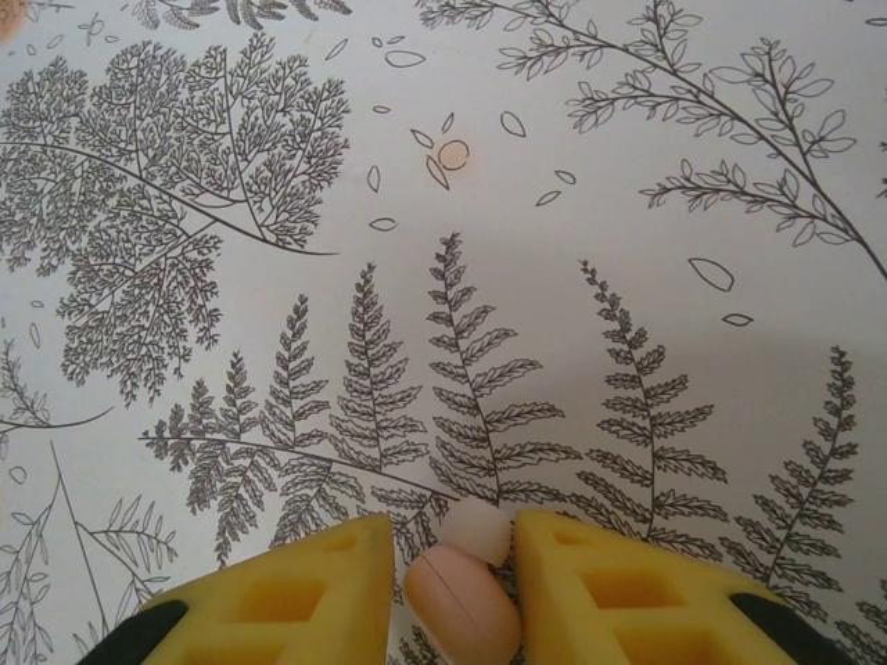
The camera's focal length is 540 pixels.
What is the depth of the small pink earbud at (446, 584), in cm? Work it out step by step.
True size: about 1.6 cm
Opposite edges: (404, 589), (497, 580)
Size in pixels = sqrt((497 - 404)^2 + (589 - 580)^2) = 93 px
Distance from the camera = focal length * true size / size in pixels = 540 * 1.6 / 93 = 9.3 cm
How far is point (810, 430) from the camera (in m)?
0.085
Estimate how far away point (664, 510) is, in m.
0.089
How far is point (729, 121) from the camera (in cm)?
10.0
